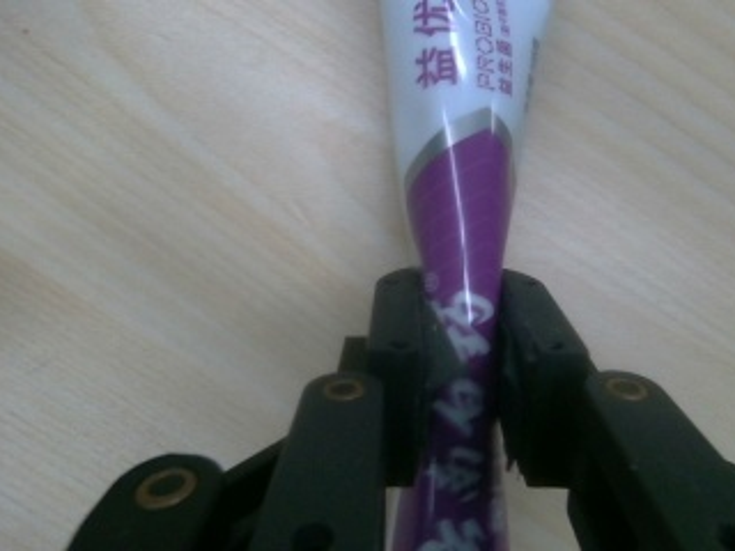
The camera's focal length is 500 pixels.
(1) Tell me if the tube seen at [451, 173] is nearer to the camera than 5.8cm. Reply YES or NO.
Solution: NO
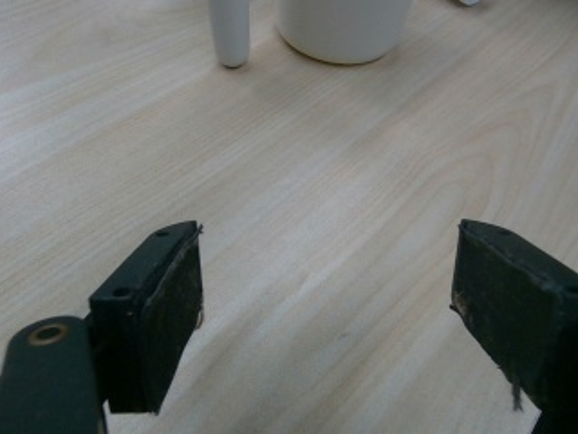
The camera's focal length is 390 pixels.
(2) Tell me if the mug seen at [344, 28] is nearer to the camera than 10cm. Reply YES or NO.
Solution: NO
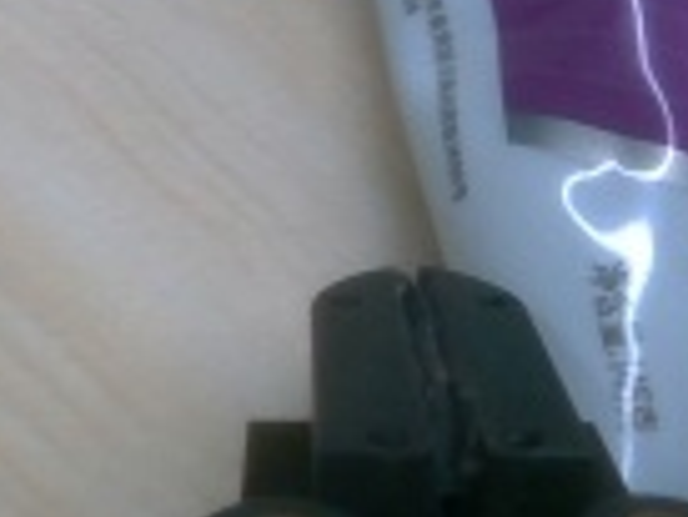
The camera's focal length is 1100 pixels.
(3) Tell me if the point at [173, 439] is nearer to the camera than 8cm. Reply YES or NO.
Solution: NO
